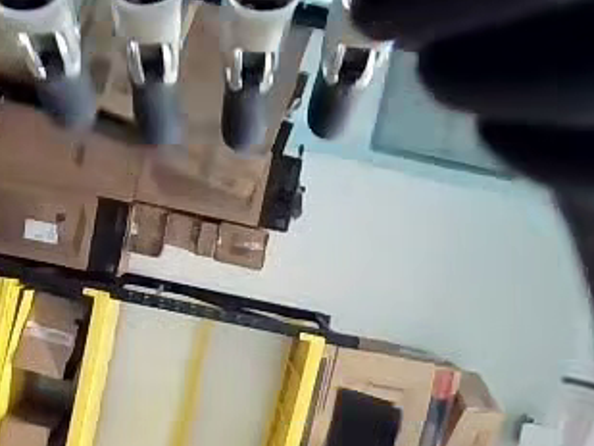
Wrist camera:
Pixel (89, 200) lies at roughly 1.826 meters from the camera.
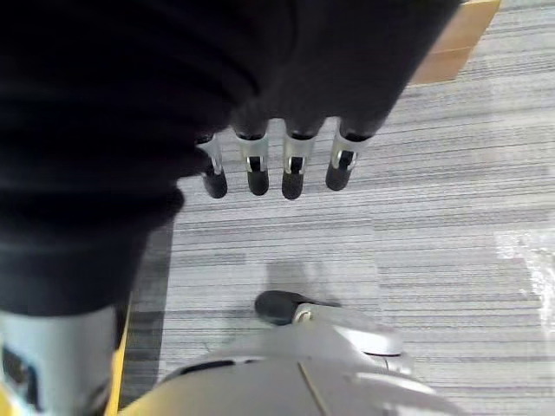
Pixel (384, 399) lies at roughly 0.122 meters from the camera.
